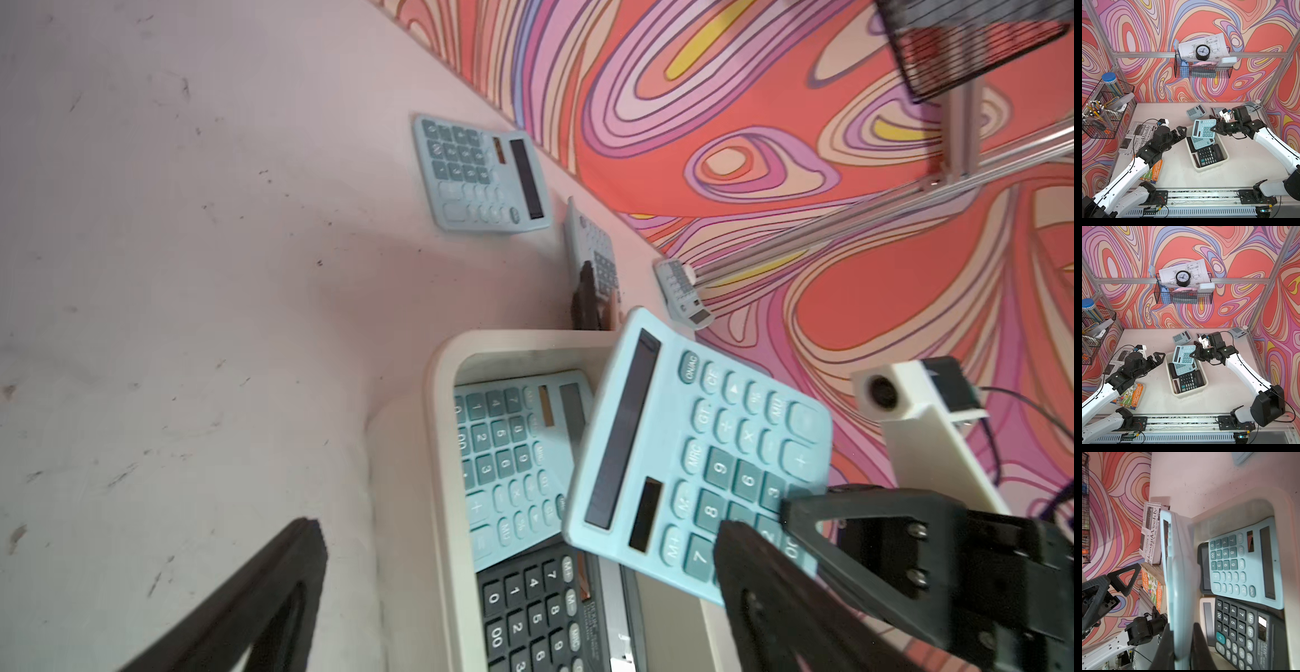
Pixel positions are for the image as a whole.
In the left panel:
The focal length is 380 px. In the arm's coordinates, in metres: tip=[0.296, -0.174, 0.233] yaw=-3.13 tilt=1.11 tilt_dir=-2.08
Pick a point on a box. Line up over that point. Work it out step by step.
Box: at (444, 494)
Going straight down, the gripper lands at: (292, 526)
Error right in the image: about 0.020 m
Error up in the image: about 0.013 m
Image right, in the arm's axes = (cos(yaw), sin(yaw)) = (cos(-3.13), sin(-3.13)) = (-1.000, -0.012)
Image up, in the arm's axes = (-sin(yaw), cos(yaw)) = (0.012, -1.000)
Move = error right * image right + error up * image up = 0.020 * (-1.000, -0.012) + 0.013 * (0.012, -1.000) = (-0.020, -0.013) m
Target = tip + move = (0.296, -0.174) + (-0.020, -0.013) = (0.276, -0.187) m
Length of the move = sqrt((-0.020)^2 + (-0.013)^2) = 0.024 m
Lined up to begin with (within 0.02 m)? 0.024 >= 0.02, so no
